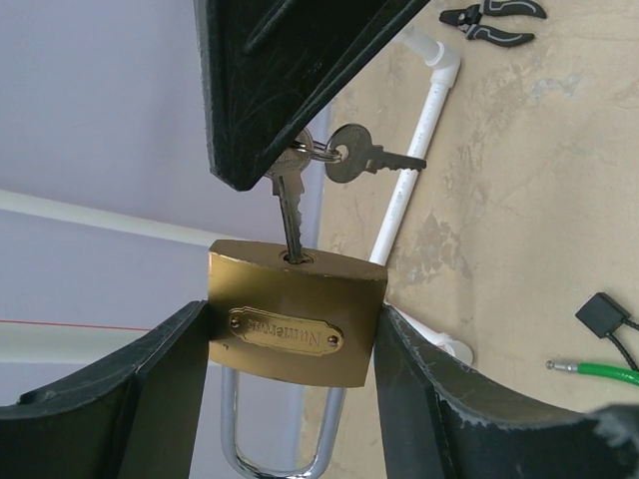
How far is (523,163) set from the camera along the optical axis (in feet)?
1.68

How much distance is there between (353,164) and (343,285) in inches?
1.60

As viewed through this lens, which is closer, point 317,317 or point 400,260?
point 317,317

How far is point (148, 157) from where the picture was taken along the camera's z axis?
66.7 cm

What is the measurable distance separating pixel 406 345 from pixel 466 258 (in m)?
0.48

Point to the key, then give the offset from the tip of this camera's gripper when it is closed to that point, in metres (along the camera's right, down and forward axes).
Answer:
(290, 216), offset (0.000, -0.033, -0.017)

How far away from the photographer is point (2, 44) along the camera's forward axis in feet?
1.83

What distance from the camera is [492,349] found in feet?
1.66

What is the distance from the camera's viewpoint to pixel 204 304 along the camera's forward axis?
0.14 meters

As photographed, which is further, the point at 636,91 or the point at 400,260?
the point at 400,260

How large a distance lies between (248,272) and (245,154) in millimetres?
36

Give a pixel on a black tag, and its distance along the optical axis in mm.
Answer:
(602,310), 405 mm

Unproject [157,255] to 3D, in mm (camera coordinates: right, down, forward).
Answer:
(-255, 26, 669)

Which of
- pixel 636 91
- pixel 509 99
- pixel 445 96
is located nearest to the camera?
pixel 636 91

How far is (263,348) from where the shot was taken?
0.14m

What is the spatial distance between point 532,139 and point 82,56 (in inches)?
24.61

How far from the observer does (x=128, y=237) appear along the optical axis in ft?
2.11

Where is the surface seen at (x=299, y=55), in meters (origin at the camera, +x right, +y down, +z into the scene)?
(-0.005, -0.047, 0.111)

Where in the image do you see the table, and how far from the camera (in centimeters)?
(524, 210), 50.4 centimeters

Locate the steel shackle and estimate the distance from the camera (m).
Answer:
[230, 439], 0.170 m

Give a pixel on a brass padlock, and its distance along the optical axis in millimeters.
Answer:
[295, 313], 132 millimeters

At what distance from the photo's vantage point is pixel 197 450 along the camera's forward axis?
2.291 ft
